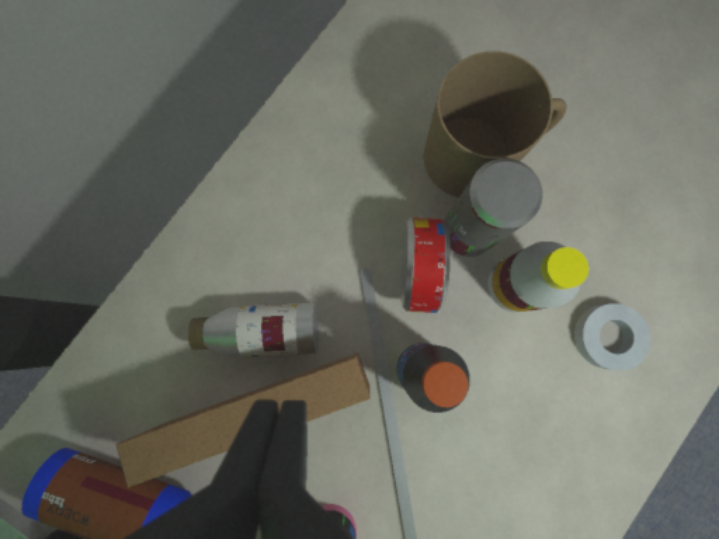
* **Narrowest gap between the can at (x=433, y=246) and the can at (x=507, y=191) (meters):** 0.005
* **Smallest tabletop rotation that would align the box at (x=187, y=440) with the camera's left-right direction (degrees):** 20
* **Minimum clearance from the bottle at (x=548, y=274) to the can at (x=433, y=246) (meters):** 0.051
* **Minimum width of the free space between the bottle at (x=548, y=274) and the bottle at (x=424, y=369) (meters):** 0.072
